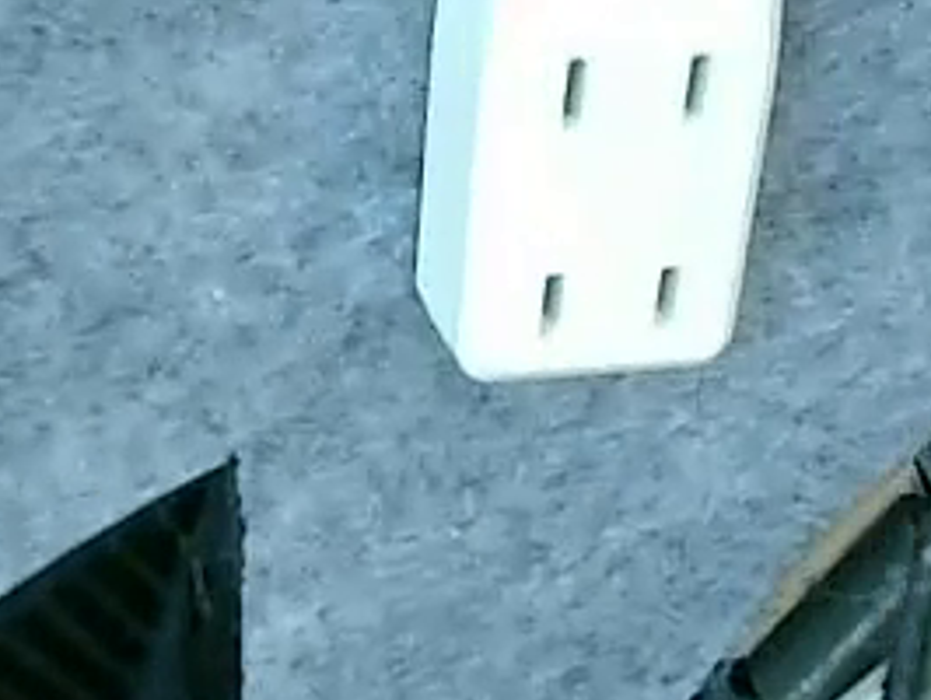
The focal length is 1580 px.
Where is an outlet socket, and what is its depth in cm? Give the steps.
Pixel: (600, 113)
Edge pixels: (433, 70), (771, 98)
Size in the image = sqrt((771 - 433)**2 + (98 - 70)**2) = 339 px
Actual size ~ 3.2 cm
Depth = focal length * actual size / size in the image = 1580 * 3.2 / 339 = 14.9 cm
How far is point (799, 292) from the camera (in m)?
0.185
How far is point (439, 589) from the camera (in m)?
0.203
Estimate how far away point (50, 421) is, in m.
0.178
